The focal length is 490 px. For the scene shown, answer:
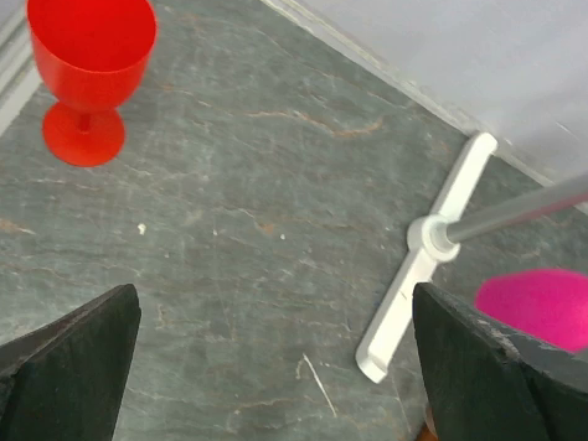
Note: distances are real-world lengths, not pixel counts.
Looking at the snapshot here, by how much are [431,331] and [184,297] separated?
354mm

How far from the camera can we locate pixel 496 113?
62.6 centimetres

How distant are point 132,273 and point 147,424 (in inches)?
5.21

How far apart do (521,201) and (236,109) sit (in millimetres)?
305

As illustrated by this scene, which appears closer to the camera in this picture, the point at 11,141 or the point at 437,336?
the point at 437,336

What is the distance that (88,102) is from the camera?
34.5 centimetres

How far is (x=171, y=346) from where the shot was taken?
1.423 feet

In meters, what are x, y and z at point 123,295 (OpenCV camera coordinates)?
(-0.048, 0.021, 0.135)

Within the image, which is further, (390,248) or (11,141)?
(390,248)

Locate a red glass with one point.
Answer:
(89, 50)

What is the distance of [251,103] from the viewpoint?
544 mm

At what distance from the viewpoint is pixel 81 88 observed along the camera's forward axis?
324 mm

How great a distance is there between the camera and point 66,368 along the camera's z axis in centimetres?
9.9

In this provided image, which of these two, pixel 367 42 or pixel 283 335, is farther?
pixel 367 42

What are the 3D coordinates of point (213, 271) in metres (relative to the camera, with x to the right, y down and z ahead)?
(-0.078, 0.050, 0.470)

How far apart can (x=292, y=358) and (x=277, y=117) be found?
0.27 m

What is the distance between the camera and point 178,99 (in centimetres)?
50.9

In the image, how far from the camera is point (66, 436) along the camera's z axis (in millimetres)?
98
